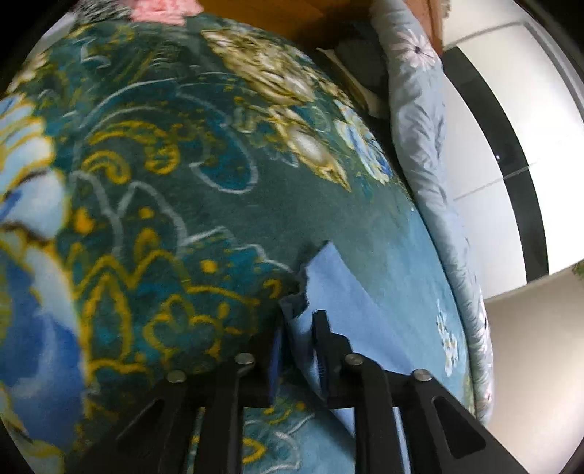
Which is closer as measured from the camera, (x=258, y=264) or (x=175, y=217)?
(x=175, y=217)

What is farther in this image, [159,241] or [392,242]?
[392,242]

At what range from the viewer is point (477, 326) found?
20.83 inches

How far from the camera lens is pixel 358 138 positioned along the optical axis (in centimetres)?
36.3

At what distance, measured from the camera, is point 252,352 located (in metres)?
0.08

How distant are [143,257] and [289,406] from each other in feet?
0.36

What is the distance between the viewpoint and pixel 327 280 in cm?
16.4

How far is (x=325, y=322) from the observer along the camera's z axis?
110mm

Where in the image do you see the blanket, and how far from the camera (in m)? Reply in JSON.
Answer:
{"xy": [164, 204], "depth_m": 0.098}

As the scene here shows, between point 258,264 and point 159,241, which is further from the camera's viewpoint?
point 258,264

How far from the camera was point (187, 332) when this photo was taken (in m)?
0.09

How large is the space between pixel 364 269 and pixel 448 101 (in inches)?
67.27

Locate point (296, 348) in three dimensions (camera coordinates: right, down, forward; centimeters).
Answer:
(0.1, 5.1, 11.6)

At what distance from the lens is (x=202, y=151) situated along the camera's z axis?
0.410 feet

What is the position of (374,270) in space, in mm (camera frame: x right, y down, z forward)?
(84, 15, 230)

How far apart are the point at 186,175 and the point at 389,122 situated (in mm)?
607

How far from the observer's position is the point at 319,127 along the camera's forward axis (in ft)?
0.86

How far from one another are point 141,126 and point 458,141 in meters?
1.80
